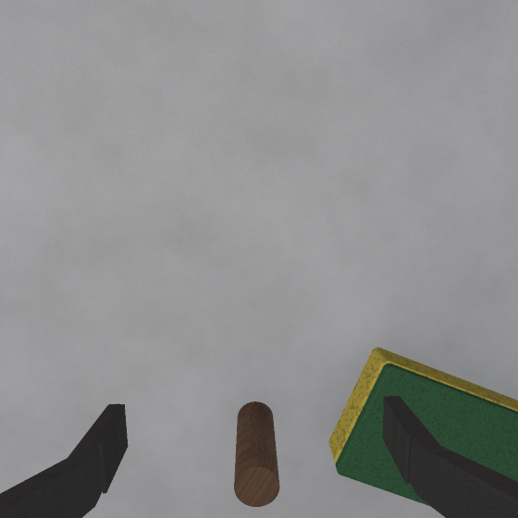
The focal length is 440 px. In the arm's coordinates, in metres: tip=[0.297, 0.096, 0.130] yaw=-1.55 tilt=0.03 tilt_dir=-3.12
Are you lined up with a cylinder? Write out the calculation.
Cylinder: at (255, 456)
Where the gripper would land: (253, 323)
Offset right in the image: about 0.000 m
Offset up in the image: about -0.043 m
Image right, in the arm's axes = (cos(yaw), sin(yaw)) = (cos(-1.55), sin(-1.55)) = (0.021, -1.000)
Image up, in the arm's axes = (-sin(yaw), cos(yaw)) = (1.000, 0.021)
Move = offset right * image right + offset up * image up = 0.000 * (0.021, -1.000) + (-0.043) * (1.000, 0.021) = (-0.043, -0.001) m
Goal = tip + move = (0.297, 0.096) + (-0.043, -0.001) = (0.254, 0.095) m
Distance to move = sqrt((-0.043)^2 + (-0.001)^2) = 0.043 m
Lined up (within 0.02 m)? 0.043 >= 0.02, so no
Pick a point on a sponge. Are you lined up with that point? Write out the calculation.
Sponge: at (438, 405)
Where the gripper would land: (253, 323)
Offset right in the image: about 0.087 m
Offset up in the image: about -0.034 m
Image right, in the arm's axes = (cos(yaw), sin(yaw)) = (cos(-1.55), sin(-1.55)) = (0.021, -1.000)
Image up, in the arm's axes = (-sin(yaw), cos(yaw)) = (1.000, 0.021)
Move = offset right * image right + offset up * image up = 0.087 * (0.021, -1.000) + (-0.034) * (1.000, 0.021) = (-0.032, -0.088) m
Goal = tip + move = (0.297, 0.096) + (-0.032, -0.088) = (0.265, 0.008) m
Distance to move = sqrt((-0.032)^2 + (-0.088)^2) = 0.094 m
Lined up (within 0.02 m)? 0.094 >= 0.02, so no
